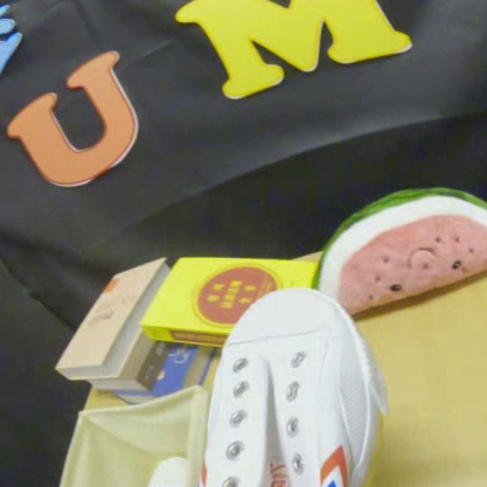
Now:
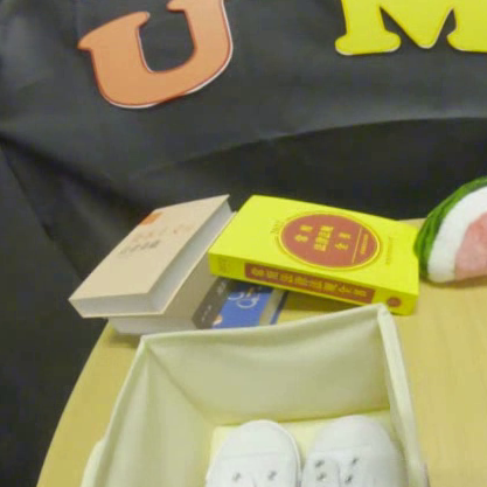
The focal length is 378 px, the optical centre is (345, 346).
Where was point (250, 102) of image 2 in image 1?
[166, 165]
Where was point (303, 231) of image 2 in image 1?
[215, 291]
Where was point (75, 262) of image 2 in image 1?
[70, 318]
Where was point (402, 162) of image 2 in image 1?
[316, 193]
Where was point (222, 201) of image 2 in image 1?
[159, 265]
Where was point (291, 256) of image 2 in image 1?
[202, 319]
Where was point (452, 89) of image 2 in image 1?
[348, 106]
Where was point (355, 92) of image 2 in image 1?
[257, 133]
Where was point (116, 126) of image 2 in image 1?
[65, 204]
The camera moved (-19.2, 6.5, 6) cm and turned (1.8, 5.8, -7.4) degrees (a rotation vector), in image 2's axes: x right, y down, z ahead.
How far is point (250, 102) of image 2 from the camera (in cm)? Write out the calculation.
Same point in image 1: (166, 165)
Lens distortion: too large to triangulate
Estimated depth ~ 52.8 cm
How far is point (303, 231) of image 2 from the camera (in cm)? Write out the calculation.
Same point in image 1: (215, 291)
Lens distortion: too large to triangulate
Estimated depth ~ 48.0 cm
